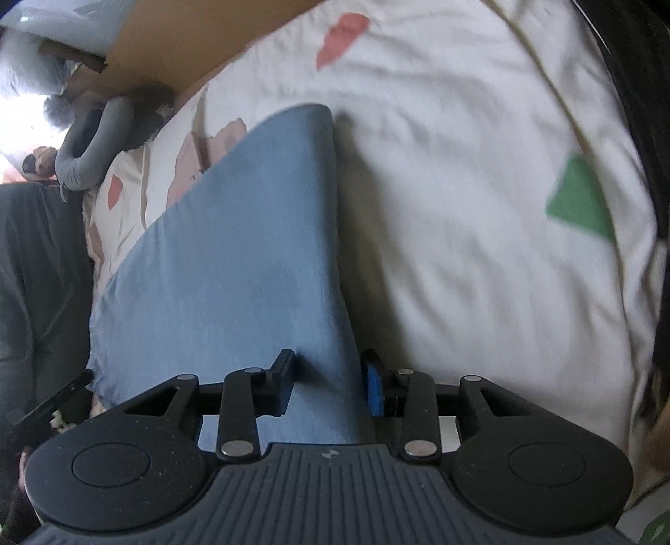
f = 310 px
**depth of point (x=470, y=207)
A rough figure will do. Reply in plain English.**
Point (x=470, y=207) appears at a camera distance of 0.14 meters.

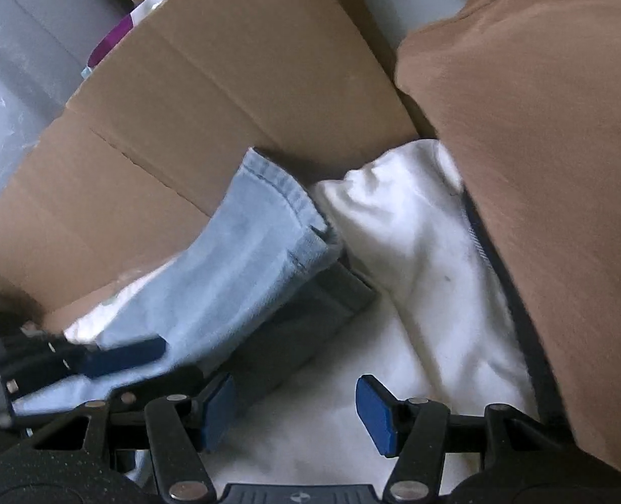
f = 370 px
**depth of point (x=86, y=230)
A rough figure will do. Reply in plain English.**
Point (x=86, y=230) appears at a camera distance of 0.43 meters.

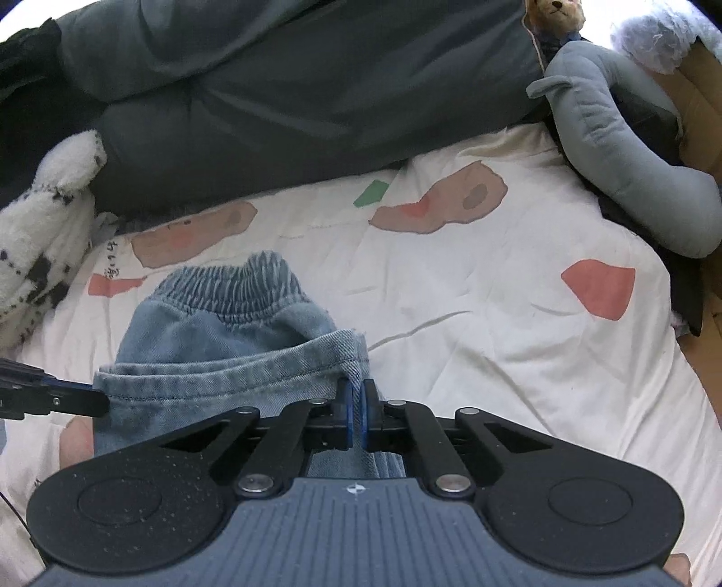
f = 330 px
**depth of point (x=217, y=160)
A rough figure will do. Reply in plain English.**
Point (x=217, y=160) appears at a camera distance of 0.40 meters.

